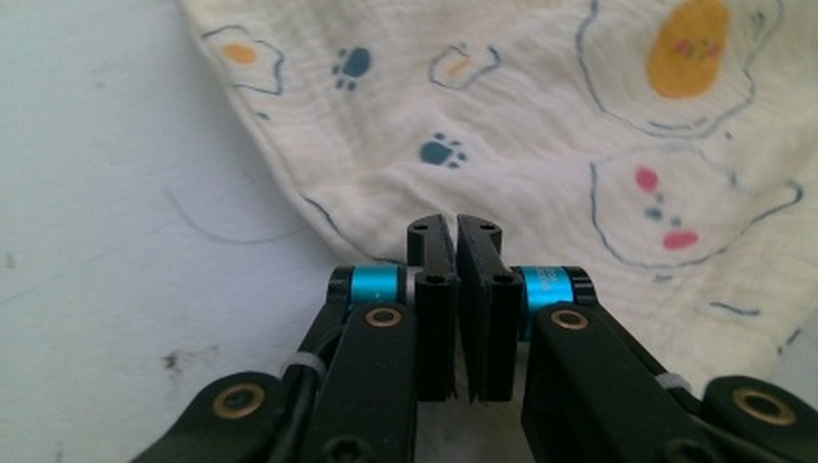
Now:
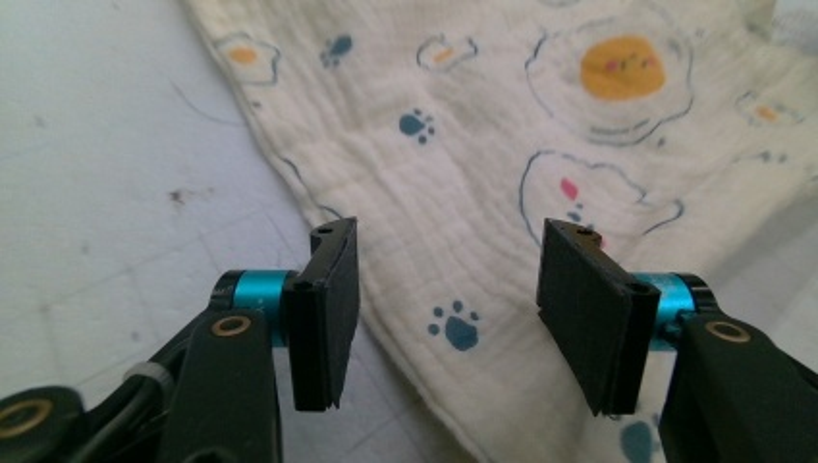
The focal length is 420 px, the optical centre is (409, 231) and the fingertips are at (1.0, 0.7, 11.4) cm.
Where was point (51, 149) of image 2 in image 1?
[20, 303]
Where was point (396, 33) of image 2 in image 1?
[418, 45]
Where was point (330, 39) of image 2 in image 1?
[345, 50]
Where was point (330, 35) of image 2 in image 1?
[345, 44]
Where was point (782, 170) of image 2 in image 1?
out of view
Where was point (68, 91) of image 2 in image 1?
[44, 212]
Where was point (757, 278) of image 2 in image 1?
out of view
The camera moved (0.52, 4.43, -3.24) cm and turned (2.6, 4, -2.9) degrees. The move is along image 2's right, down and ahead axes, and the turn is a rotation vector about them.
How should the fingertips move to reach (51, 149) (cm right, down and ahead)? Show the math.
Same point in image 1: (20, 303)
Lens distortion: small
With the camera's turn undone = (20, 303) rotated by (-2.6, -4, 2.9) degrees = (-46, 307)
Parallax in y = 307 - 149 = 158 px
Pixels from centre = 307 - 231 = 76 px
Depth = (focal length · move down - pixels from centre · move ahead) / parallax = (420 · 4.43 - 76 · (-3.24)) / 158 = (1860.6 - (-246.24)) / 158 = 2106.84 / 158 = 13.3 cm
Right of the camera ≈ -11.5 cm
Down from the camera ≈ -2.6 cm
Offset = (right, down, depth) - fingertips = (-11.5, -2.6, 13.3) - (1.0, 0.7, 11.4) = (-12.5, -3.3, 1.9) cm
Between the fingers? no
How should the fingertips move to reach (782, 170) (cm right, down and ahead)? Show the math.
Same point in image 1: out of view, so can't triangulate
Depth ≈ 17.2 cm
Right of the camera = (x - centre x) · depth / focal length = (782 - 409) · 17.2 / 420 = 15.3 cm
Down from the camera = (y - centre y) · depth / focal length = (170 - 231) · 17.2 / 420 = -2.5 cm
Offset = (right, down, depth) - fingertips = (15.3, -2.5, 17.2) - (1.0, 0.7, 11.4) = (14.3, -3.2, 5.8) cm
Between the fingers? no
